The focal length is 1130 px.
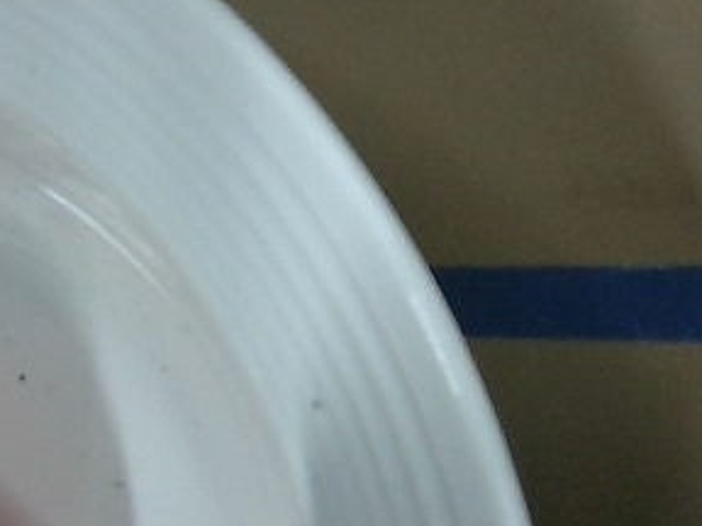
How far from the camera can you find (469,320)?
152 millimetres

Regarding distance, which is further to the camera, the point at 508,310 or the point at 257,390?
the point at 508,310

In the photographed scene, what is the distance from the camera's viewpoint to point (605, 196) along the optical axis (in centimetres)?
14.2

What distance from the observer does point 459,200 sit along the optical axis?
0.149 m

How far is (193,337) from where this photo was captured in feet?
0.490

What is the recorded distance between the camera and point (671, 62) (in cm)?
13.6

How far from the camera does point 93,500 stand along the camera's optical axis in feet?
0.553

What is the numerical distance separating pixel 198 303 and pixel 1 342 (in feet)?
0.175

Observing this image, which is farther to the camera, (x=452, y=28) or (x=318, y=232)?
(x=452, y=28)

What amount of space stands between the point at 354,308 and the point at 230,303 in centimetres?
1.6

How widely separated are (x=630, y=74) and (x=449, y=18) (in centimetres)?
2.4

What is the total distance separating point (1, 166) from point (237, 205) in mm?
51

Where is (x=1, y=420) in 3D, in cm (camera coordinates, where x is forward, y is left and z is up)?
(17.2, 5.4, -2.4)

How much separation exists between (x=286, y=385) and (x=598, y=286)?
0.147 feet

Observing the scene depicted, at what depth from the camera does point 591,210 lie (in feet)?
0.470

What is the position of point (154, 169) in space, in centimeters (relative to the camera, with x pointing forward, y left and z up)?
(12.6, 2.2, 1.1)

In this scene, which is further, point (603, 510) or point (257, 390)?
point (603, 510)

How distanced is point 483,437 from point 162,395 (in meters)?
0.059

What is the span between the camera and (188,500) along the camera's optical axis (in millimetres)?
160

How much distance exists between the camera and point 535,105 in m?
0.143

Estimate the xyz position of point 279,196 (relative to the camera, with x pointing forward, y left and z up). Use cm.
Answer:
(11.7, 0.8, 0.7)
